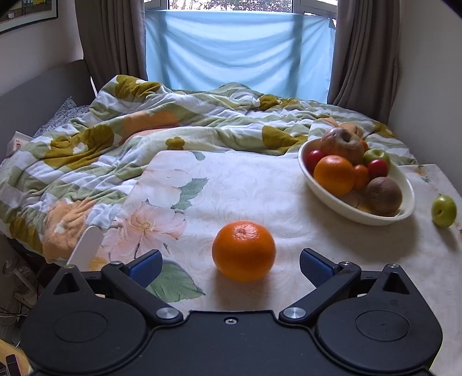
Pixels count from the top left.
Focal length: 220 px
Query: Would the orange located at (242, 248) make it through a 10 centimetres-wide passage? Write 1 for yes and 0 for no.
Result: 1
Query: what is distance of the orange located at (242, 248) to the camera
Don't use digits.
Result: Seventeen centimetres.
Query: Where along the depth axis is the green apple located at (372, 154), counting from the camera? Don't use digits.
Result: Twenty-eight centimetres.
